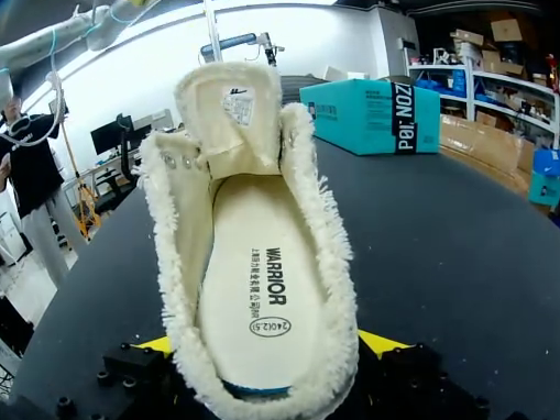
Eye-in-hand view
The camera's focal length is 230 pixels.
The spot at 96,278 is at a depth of 7 in.
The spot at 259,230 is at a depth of 5 in.
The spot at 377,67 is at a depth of 126 in.
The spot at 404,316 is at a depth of 4 in.
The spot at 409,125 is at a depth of 15 in.
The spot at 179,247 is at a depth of 4 in.
